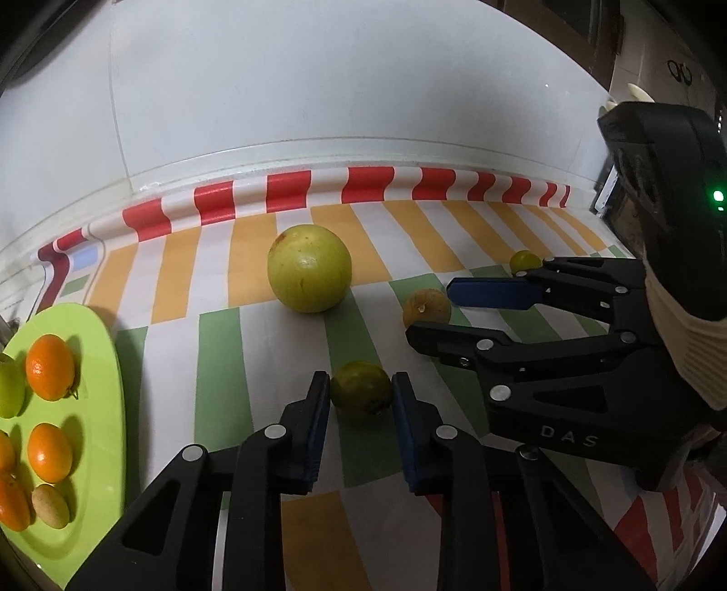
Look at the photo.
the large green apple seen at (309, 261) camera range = 140 millimeters
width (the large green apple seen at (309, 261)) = 46 millimeters
